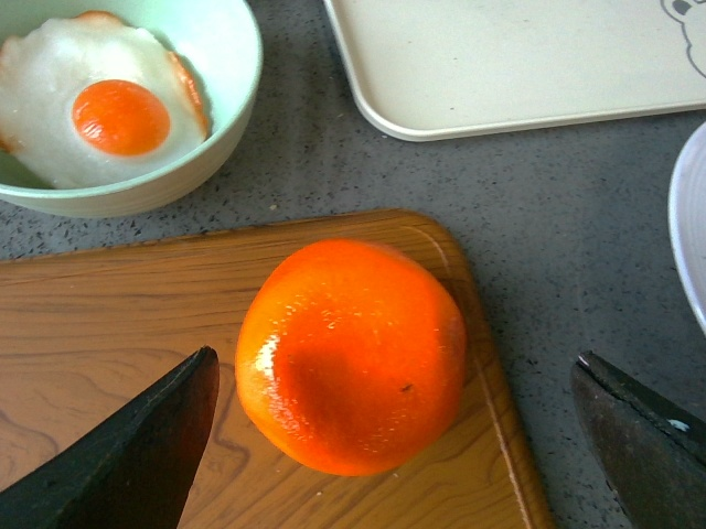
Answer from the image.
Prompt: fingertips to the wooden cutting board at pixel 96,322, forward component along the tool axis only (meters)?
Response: Approximately 0.057 m.

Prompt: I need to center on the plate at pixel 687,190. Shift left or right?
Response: From what I can see, right.

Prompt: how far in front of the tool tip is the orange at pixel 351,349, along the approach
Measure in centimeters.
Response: 1.5 cm ahead.

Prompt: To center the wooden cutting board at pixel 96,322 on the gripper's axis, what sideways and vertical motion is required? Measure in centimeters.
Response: The gripper should go 10.6 cm to the left and 3.1 cm down.

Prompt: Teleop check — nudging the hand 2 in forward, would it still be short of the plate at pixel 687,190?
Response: yes

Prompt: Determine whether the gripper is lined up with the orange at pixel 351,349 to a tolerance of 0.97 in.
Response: yes

